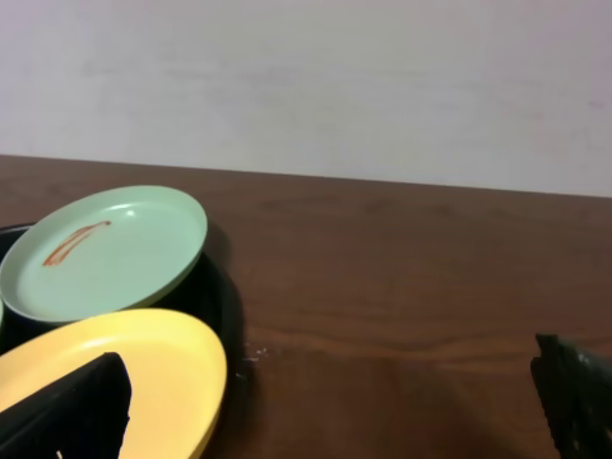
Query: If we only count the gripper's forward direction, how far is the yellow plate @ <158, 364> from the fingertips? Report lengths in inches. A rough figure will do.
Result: Approx. 6 in.
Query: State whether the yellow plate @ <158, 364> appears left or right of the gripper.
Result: I'd say left.
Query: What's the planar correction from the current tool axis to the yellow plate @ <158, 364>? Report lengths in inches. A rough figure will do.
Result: Move 5 in to the left and 5 in down.
